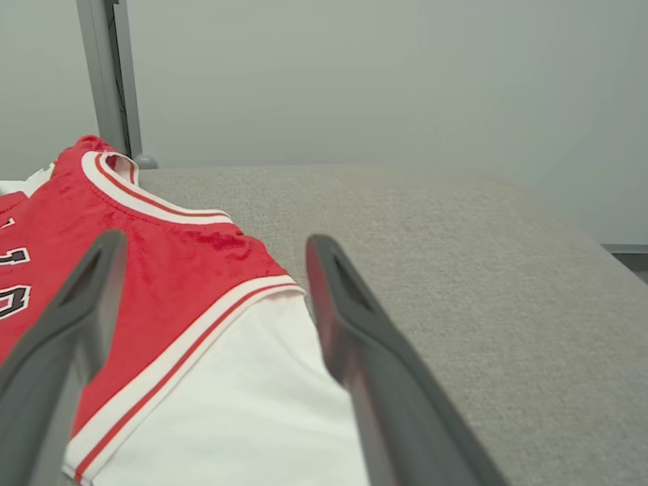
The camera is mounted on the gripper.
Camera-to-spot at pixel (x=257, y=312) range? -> 25.5 cm
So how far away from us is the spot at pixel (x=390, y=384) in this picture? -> 7.6 cm
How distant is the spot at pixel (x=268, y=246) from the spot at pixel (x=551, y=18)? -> 56.1 cm
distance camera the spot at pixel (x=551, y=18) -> 65.5 cm
